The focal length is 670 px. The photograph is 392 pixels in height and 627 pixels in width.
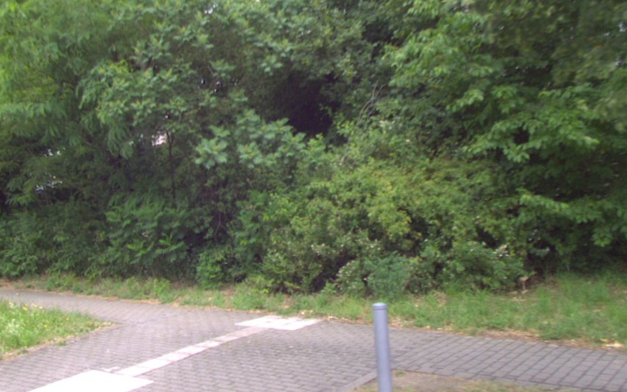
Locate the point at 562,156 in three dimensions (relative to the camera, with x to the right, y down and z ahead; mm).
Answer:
(3252, -500, 9861)

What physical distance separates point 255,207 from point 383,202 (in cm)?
258

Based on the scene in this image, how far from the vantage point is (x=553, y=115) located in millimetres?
8806

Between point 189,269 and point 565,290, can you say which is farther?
point 189,269

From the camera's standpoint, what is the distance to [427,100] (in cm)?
1111

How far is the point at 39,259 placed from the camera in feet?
53.7

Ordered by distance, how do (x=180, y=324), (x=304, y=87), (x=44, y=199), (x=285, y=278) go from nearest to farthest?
1. (x=180, y=324)
2. (x=285, y=278)
3. (x=304, y=87)
4. (x=44, y=199)

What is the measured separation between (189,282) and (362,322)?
5144 millimetres

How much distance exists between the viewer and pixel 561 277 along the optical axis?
385 inches

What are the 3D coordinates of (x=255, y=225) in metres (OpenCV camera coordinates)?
(-0.97, 0.48, 11.05)

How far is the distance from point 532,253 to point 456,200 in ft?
4.68

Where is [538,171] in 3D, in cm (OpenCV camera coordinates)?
(296, -30, 984)

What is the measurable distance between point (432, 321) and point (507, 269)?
1.86 meters

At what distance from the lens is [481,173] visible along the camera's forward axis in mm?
10032

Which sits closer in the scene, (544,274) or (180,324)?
(180,324)

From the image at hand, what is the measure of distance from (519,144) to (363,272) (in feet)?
8.64

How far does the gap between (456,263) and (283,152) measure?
421 centimetres

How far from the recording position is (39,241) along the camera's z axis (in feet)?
52.8

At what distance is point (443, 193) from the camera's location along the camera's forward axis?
9.67 m

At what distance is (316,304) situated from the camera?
9.17 meters

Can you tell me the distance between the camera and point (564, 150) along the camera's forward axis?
381 inches

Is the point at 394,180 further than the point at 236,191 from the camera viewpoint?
No

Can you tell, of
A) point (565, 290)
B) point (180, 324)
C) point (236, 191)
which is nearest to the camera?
point (180, 324)
